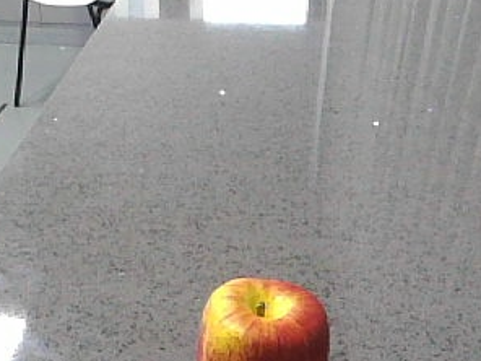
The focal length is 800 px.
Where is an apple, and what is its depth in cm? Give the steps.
Location: (262, 358)
Endpoints: (198, 341), (327, 360)
Size in the image = sqrt((327 - 198)^2 + (360 - 341)^2) = 130 px
True size: about 6.5 cm
Depth = focal length * true size / size in the image = 800 * 6.5 / 130 = 40.0 cm
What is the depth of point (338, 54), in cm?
101.6
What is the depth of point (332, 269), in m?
0.56
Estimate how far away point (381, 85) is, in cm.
91.6
